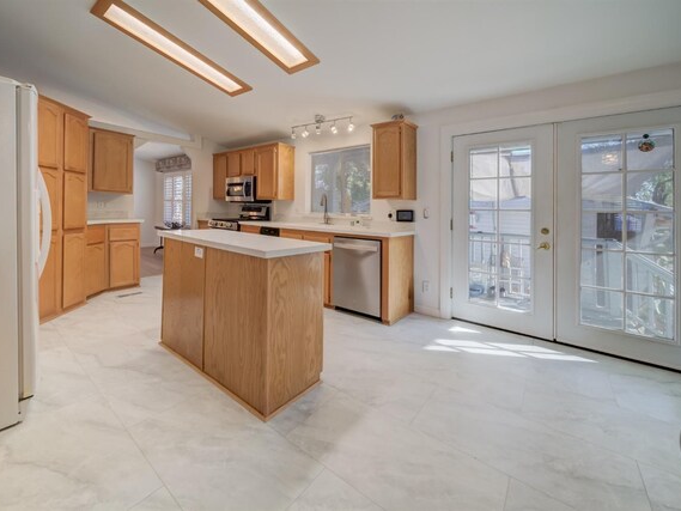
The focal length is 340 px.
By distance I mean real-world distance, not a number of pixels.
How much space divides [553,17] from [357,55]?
142 centimetres

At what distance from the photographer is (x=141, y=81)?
4100 mm

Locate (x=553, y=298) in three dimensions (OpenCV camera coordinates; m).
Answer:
(1.86, 0.38, 2.99)

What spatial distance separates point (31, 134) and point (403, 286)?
125 inches

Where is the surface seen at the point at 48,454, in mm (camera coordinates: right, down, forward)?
(-1280, 871, 1452)

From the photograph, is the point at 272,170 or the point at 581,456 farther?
the point at 272,170

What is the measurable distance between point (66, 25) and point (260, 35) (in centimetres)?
193

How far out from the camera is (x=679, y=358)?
8.08ft

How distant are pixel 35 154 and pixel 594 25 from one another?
3.40m

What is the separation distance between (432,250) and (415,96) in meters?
1.58

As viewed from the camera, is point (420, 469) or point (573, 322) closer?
point (420, 469)

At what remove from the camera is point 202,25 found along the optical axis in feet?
9.54

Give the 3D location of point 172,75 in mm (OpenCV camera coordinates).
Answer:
(-1944, -2079, 3868)

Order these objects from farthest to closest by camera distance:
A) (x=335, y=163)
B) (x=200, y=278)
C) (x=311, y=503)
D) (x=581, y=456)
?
(x=335, y=163) > (x=200, y=278) > (x=581, y=456) > (x=311, y=503)

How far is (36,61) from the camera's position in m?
3.82

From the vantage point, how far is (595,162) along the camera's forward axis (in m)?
2.74

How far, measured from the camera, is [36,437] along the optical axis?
5.10 ft

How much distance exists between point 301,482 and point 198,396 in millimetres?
927

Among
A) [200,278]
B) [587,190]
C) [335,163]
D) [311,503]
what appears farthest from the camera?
[335,163]

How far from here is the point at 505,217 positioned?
10.5 ft

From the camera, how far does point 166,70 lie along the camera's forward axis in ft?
12.3

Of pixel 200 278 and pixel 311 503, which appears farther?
pixel 200 278

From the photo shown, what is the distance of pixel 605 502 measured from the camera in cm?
130
